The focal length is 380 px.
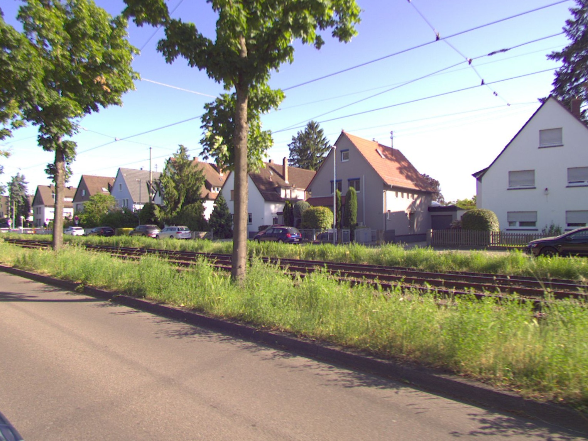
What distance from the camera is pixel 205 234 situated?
1726 inches

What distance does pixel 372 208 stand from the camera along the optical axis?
110 feet

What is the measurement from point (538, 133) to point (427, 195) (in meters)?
14.5

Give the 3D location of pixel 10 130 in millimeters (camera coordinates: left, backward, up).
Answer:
(15131, -20395, 4682)

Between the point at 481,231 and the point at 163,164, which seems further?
the point at 163,164

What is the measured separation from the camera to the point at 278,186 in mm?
46664

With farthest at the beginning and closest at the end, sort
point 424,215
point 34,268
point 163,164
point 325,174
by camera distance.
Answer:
point 163,164 → point 424,215 → point 325,174 → point 34,268

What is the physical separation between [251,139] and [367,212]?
1064 inches

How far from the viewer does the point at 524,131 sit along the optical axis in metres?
26.5

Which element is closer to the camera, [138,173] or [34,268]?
[34,268]

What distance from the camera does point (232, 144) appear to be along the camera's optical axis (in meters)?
7.58

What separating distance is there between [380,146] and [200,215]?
21208 mm

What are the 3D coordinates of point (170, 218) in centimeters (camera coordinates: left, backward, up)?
(1375, -4279, 18)

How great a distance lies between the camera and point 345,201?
3273 centimetres

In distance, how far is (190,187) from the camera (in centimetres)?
4497

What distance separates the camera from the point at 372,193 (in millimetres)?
33540

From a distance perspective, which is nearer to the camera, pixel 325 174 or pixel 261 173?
pixel 325 174

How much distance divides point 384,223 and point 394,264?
19687 mm

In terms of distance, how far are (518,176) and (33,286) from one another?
92.9 ft

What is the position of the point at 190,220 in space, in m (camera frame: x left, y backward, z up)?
(11.54, -42.85, 0.06)

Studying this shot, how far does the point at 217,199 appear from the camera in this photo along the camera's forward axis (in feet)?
157

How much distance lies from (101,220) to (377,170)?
42138 mm

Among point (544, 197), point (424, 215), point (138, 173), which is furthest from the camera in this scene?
point (138, 173)
